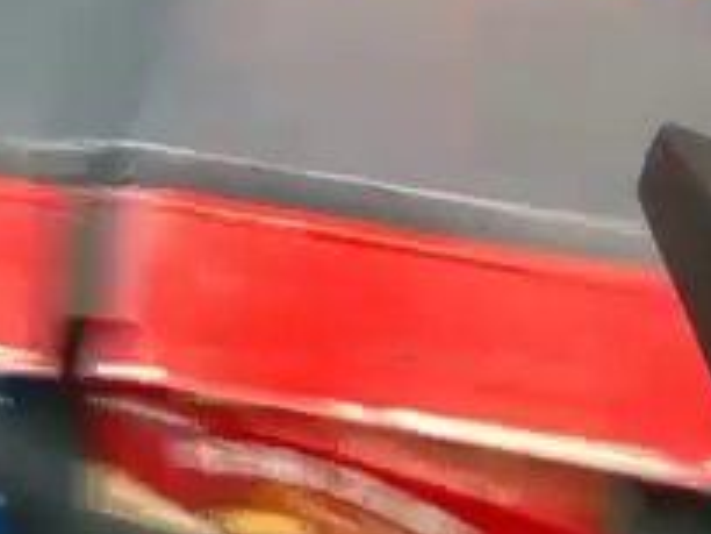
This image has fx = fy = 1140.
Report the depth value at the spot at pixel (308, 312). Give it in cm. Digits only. 20.3
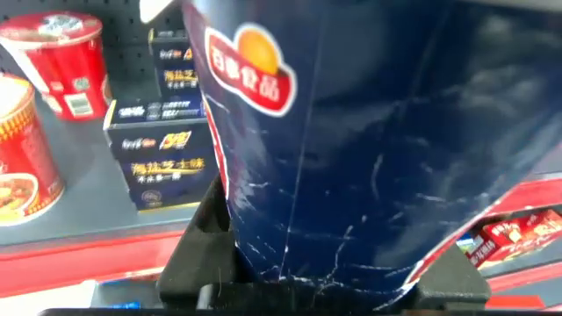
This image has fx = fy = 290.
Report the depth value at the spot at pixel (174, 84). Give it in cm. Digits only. 33.8
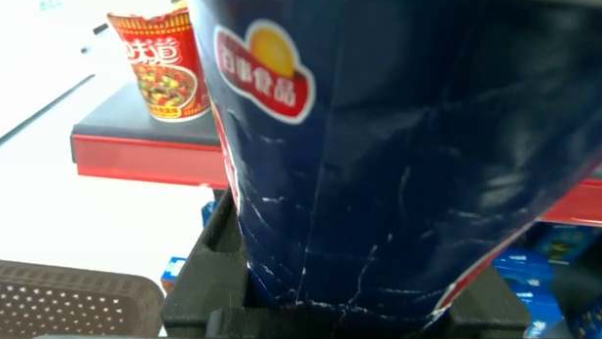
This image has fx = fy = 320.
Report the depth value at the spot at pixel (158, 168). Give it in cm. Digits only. 29.7
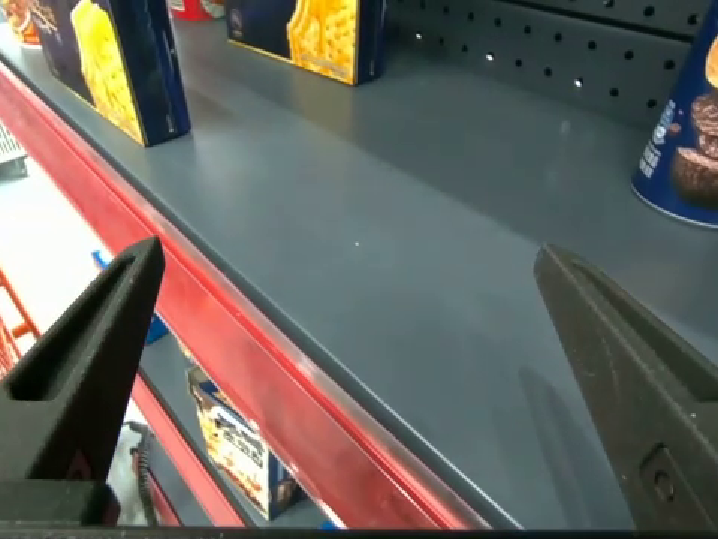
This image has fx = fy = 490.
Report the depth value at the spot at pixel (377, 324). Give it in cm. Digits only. 18.4
